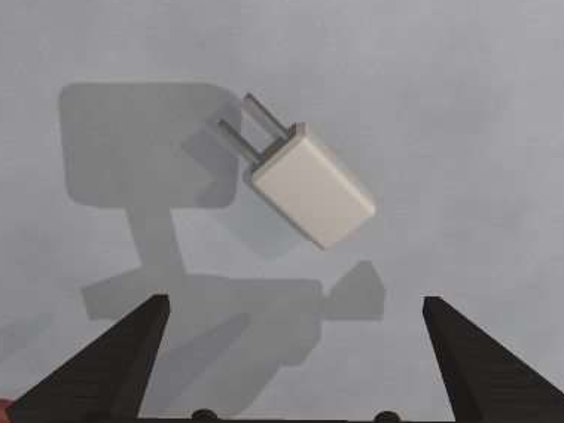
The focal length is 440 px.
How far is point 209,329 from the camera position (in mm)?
198

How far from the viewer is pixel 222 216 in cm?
17.0

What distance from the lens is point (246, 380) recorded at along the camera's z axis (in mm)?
213

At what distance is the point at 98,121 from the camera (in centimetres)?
15.2

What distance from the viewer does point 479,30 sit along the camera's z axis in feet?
0.445

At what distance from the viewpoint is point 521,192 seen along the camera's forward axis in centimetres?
16.3

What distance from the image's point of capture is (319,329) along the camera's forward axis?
0.197 metres

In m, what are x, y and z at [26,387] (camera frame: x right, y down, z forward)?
(-0.124, 0.085, 0.218)

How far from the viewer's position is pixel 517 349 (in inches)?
7.91

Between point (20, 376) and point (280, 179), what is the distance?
0.553ft

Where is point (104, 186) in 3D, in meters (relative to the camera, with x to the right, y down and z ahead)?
(-0.066, -0.009, 0.165)
